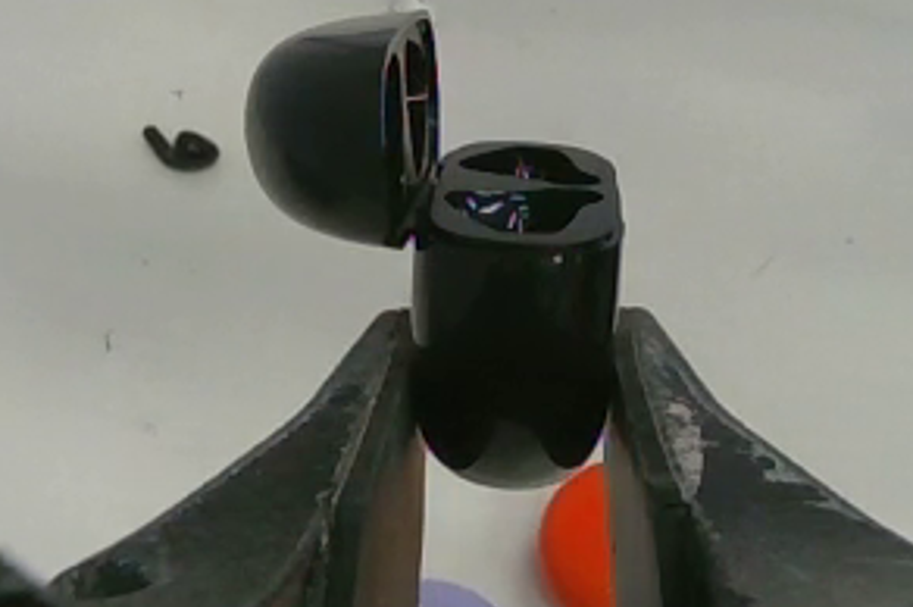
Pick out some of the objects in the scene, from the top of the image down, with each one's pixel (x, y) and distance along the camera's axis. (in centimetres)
- small black object: [189, 151]; 43.4 cm
- small black object: [517, 251]; 11.8 cm

